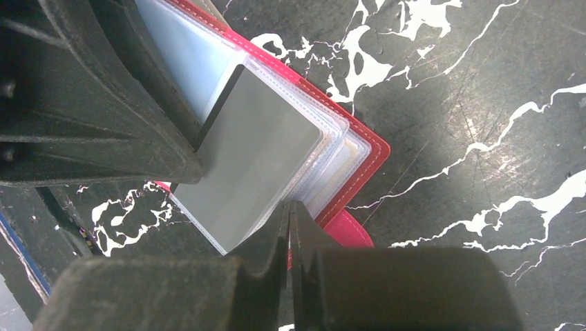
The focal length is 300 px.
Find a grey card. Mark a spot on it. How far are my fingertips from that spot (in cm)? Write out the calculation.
Where the fingertips would meet: at (289, 206), depth ≈ 14.9 cm
Grey card: at (261, 139), depth ≈ 14.3 cm
Ahead = object depth − fingertip depth = 14.3 − 14.9 = -0.6 cm
Right of the fingertips ≈ -1.3 cm
Down from the fingertips ≈ -3.3 cm
Distance = √(ahead² + right² + down²) = √((-0.6)² + (-1.3)² + (-3.3)²) = 3.6 cm
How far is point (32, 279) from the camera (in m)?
0.278
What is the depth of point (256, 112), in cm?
14.2
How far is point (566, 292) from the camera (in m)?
0.132
